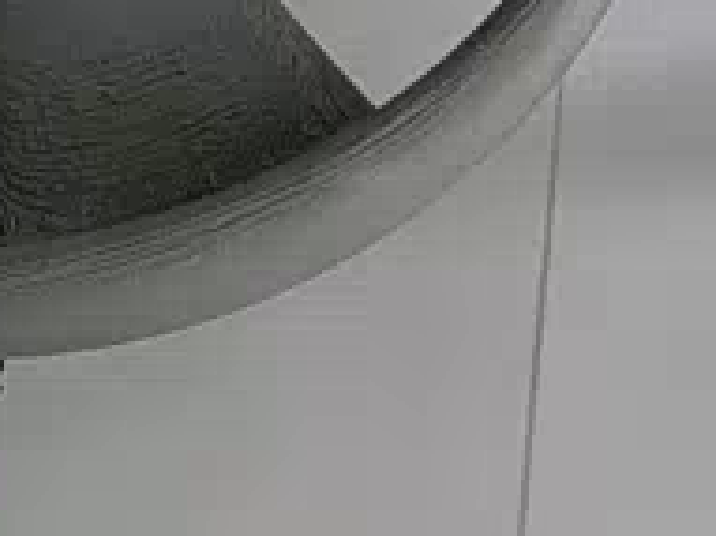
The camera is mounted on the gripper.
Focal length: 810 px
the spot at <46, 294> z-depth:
12 centimetres
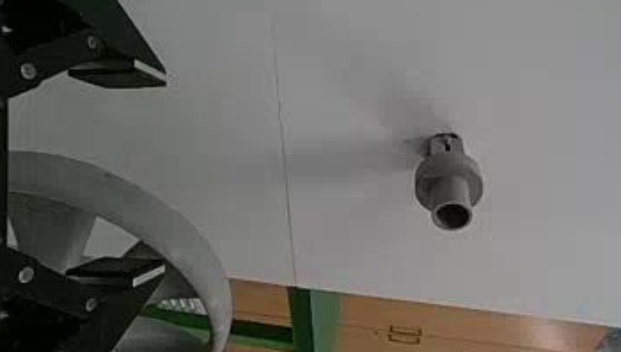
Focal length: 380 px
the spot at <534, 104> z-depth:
39 centimetres
